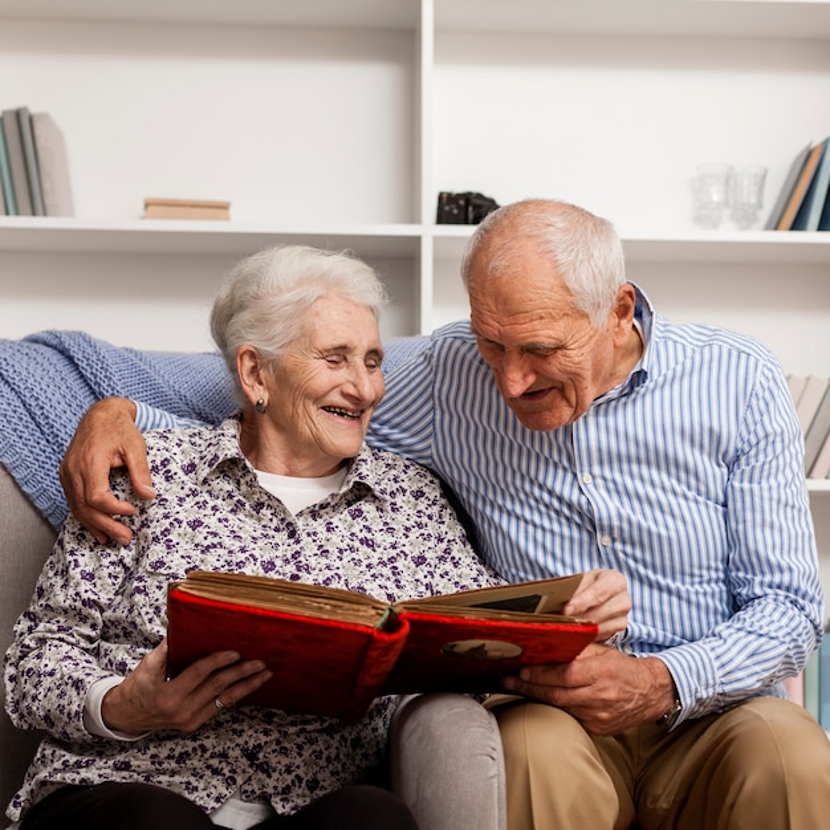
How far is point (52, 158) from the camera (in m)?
2.494
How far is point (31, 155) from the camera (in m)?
2.465
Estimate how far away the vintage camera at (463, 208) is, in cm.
252.9
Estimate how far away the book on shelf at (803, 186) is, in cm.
259.6
